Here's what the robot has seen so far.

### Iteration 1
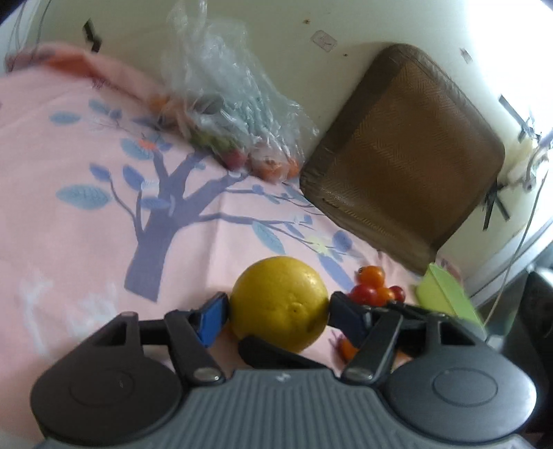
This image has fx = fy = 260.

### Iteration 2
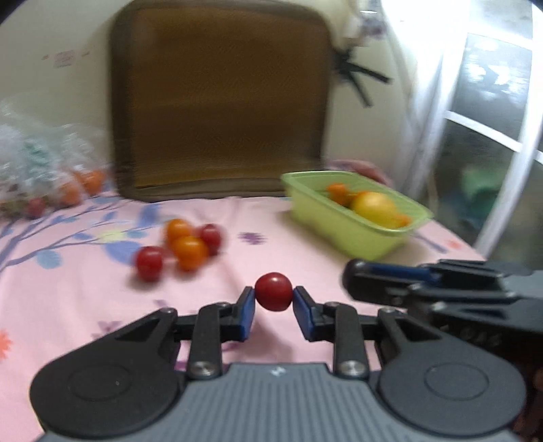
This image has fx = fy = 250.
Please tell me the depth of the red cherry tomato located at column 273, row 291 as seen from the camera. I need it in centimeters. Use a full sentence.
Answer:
From where the picture was taken, the red cherry tomato located at column 273, row 291 is about 14.3 cm away.
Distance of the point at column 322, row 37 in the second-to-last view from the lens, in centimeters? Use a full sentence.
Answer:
The estimated depth of the point at column 322, row 37 in the second-to-last view from the camera is 29.2 cm.
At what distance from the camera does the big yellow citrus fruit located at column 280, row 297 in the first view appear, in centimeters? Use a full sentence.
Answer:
Seen from the camera, the big yellow citrus fruit located at column 280, row 297 in the first view lies at a depth of 13.6 cm.
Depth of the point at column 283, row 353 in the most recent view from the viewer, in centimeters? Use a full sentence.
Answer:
Looking through the camera, the point at column 283, row 353 in the most recent view is about 16.0 cm away.
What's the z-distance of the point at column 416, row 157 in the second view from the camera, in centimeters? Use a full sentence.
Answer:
The camera is separated from the point at column 416, row 157 in the second view by 60.0 cm.
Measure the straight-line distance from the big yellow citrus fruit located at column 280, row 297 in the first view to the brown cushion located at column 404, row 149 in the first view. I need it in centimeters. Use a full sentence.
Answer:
The segment joining the big yellow citrus fruit located at column 280, row 297 in the first view and the brown cushion located at column 404, row 149 in the first view has a length of 38.5 cm.
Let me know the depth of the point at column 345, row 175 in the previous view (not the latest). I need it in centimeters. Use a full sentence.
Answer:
The camera is separated from the point at column 345, row 175 in the previous view (not the latest) by 43.5 cm.
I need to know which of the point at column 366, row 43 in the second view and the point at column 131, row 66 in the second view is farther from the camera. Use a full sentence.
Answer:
Looking at the point at column 366, row 43 in the second view and the point at column 131, row 66 in the second view, the one further back is the point at column 366, row 43 in the second view.
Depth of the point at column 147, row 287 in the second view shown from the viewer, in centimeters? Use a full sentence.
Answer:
Relative to the camera, the point at column 147, row 287 in the second view shown sits at a depth of 18.6 cm.
